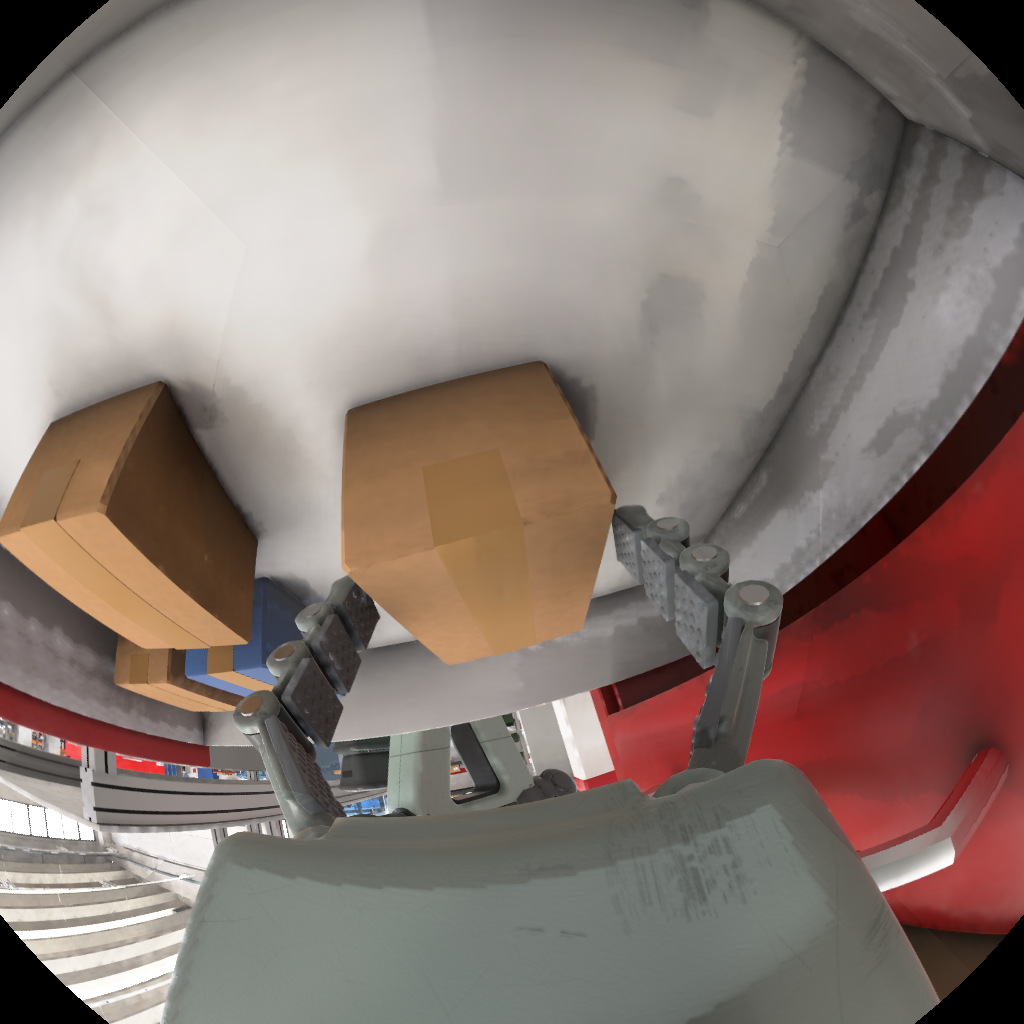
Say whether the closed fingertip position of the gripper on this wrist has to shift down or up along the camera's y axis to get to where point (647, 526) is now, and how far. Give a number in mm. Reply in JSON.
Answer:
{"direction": "up", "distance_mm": 19}

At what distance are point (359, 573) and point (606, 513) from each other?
0.072 m

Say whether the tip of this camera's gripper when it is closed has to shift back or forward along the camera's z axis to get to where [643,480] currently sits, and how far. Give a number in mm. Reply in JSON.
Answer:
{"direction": "forward", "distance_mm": 86}

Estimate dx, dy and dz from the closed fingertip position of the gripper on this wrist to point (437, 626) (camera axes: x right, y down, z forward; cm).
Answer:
(-2.1, 2.2, 0.3)

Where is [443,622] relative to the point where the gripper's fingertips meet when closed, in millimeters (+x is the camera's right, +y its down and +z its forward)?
(-18, 19, 1)

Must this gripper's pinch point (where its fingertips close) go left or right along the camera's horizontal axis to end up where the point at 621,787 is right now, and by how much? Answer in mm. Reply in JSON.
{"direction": "right", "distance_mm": 22}

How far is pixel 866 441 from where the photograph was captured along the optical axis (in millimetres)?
153

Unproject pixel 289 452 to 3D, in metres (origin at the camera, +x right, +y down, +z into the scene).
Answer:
(-0.094, -0.025, 0.146)

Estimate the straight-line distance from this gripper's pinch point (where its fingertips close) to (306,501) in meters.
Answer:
0.099

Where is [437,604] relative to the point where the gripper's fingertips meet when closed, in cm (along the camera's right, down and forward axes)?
(-1.7, 0.8, -1.5)

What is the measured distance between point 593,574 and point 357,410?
0.357 ft

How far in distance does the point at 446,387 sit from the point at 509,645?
0.436ft

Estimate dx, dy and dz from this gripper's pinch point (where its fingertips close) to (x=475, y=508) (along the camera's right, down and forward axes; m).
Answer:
(-0.001, -0.025, -0.041)

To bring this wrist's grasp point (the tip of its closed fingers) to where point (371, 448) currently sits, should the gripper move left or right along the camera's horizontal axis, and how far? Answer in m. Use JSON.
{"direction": "left", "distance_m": 0.038}

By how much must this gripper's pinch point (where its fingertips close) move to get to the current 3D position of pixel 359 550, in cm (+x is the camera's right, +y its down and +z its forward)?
(-3.4, -1.4, -4.5)

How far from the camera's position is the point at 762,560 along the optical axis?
0.872ft

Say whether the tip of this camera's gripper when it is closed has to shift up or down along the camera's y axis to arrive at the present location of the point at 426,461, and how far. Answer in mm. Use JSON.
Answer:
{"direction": "up", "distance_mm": 40}

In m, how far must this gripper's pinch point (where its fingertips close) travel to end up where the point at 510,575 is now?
0.023

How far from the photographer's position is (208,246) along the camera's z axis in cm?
7.1

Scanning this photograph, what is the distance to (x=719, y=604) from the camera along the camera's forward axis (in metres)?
0.089
